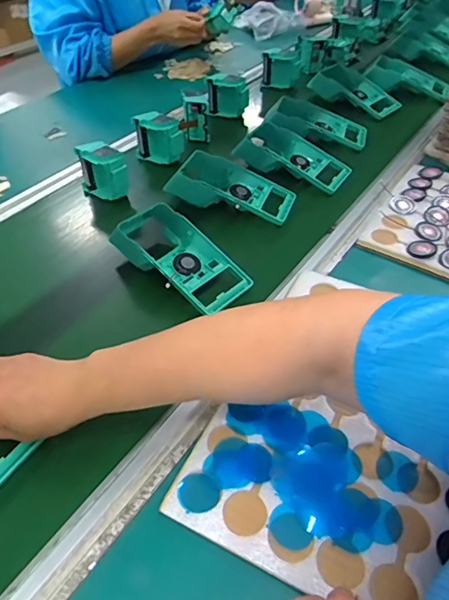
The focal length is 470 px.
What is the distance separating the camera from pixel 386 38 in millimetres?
1419

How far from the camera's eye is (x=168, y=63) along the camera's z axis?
4.098 ft

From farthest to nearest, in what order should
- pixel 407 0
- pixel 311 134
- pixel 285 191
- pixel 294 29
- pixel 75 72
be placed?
pixel 407 0
pixel 294 29
pixel 75 72
pixel 311 134
pixel 285 191

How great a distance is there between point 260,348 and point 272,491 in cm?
12.2

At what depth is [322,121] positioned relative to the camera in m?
0.907

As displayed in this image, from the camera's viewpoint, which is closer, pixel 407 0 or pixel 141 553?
pixel 141 553

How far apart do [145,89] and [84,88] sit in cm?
15.2

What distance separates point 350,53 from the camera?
1.246 m

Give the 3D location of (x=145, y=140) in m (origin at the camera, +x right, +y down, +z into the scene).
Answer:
(-0.141, -0.283, 0.833)

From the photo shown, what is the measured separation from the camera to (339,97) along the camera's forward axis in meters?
1.030

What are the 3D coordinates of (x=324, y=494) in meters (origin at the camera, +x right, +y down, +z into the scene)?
(0.082, 0.160, 0.385)

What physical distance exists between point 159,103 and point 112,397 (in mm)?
886

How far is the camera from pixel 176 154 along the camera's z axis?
816mm

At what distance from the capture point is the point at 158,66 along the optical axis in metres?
1.233

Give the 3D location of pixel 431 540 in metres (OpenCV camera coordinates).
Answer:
(0.160, 0.186, 0.362)

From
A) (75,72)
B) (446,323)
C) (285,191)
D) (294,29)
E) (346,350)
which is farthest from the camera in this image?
(294,29)

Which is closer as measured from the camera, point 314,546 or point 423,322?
point 423,322

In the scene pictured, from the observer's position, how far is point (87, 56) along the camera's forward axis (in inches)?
44.05

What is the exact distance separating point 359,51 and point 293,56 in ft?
0.957

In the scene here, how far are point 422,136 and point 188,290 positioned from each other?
0.614 metres

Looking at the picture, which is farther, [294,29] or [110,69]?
[294,29]

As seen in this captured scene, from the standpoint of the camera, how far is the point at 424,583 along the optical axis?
1.116 feet

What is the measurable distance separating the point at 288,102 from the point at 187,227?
418mm
